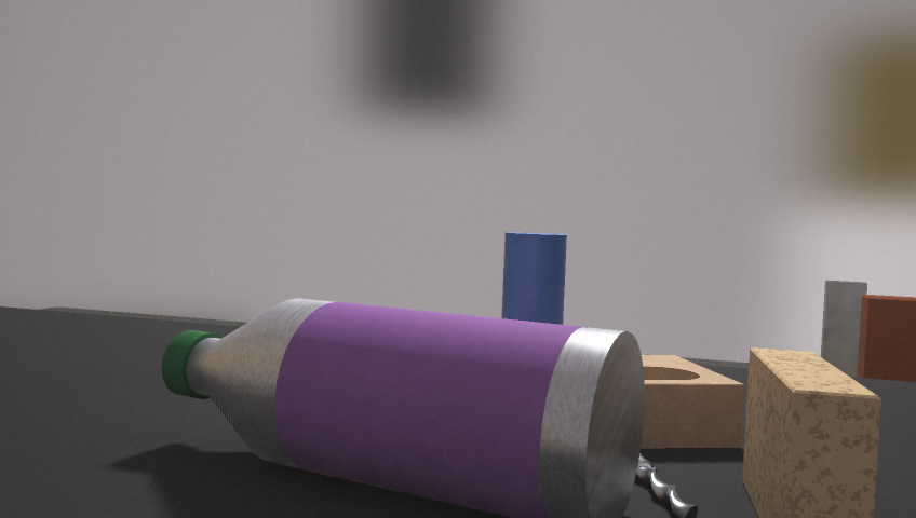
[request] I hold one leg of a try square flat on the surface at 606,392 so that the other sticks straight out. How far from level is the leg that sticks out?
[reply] approx. 0 deg
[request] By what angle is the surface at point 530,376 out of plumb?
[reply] approx. 38 deg
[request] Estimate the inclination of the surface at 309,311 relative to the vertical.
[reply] approx. 69 deg
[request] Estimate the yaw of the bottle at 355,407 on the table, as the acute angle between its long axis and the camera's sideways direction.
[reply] approx. 28 deg
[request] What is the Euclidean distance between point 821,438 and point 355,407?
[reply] approx. 15.2 cm
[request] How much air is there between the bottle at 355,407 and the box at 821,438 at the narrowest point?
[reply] approx. 4.2 cm
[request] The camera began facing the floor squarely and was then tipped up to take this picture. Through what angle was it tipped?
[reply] approx. 87 deg
